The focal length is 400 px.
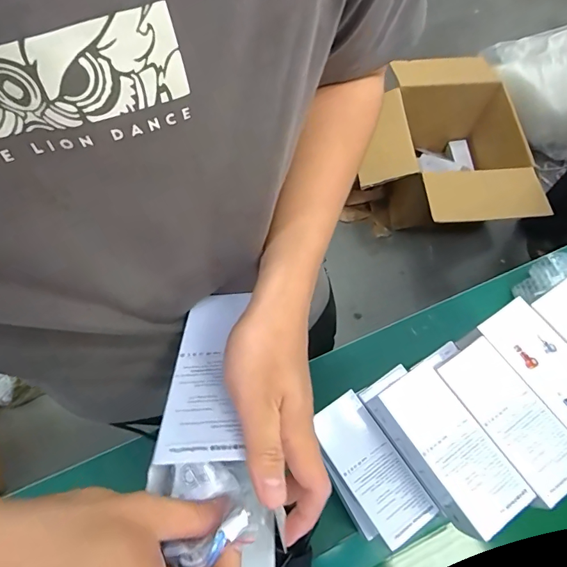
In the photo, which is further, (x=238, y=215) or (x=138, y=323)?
(x=138, y=323)

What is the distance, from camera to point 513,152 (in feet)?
4.855

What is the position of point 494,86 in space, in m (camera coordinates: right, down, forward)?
(0.834, -0.778, 1.580)

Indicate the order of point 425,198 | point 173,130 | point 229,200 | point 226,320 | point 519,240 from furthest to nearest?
point 519,240 > point 425,198 > point 226,320 > point 229,200 > point 173,130

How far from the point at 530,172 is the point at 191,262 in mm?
1430

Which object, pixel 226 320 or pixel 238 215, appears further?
pixel 226 320

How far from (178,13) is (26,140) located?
0.085 m

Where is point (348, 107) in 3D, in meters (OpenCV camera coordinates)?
(0.054, -0.146, 0.332)

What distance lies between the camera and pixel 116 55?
6.24 inches

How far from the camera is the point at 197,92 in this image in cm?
18.0

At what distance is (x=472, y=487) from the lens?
1.306 feet

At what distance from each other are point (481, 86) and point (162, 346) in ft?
5.894

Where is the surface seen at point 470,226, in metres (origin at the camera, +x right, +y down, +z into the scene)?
(0.817, -0.251, 1.751)

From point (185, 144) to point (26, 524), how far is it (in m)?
0.196

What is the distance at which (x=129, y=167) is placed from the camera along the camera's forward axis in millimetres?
197

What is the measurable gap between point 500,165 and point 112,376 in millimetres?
1657

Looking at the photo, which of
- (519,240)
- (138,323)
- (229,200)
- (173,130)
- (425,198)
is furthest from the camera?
(519,240)

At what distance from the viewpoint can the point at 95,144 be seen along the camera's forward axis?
18.2 cm

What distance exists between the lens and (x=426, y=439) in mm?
415

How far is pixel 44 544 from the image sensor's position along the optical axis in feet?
0.607

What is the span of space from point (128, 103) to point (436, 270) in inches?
64.59

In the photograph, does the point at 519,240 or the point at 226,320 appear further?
the point at 519,240

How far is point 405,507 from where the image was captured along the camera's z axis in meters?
0.452
